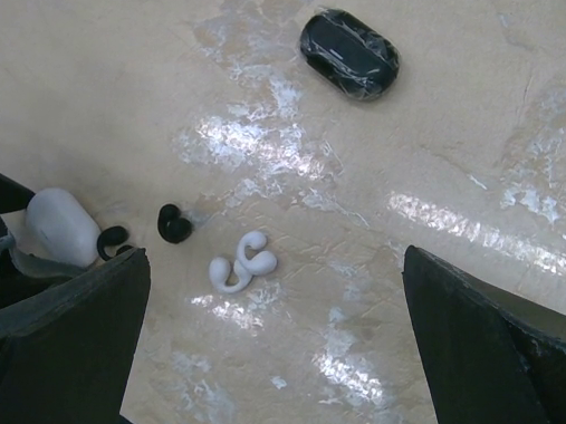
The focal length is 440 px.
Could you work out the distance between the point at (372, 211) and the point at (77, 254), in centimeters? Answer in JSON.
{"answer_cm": 19.8}

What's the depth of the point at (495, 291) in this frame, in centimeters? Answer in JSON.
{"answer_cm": 10.2}

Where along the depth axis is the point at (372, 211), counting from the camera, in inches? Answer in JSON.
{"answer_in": 10.4}

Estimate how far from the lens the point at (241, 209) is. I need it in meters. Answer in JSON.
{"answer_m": 0.288}

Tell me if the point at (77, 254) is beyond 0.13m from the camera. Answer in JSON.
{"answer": true}

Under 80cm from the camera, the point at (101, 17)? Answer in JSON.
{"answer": true}

